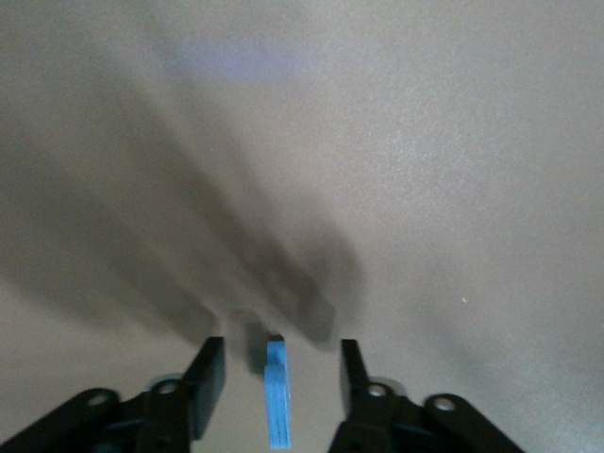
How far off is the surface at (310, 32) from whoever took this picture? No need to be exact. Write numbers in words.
twelve centimetres
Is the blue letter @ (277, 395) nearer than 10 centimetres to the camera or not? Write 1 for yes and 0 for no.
0
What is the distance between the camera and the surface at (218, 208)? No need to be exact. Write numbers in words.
fourteen centimetres
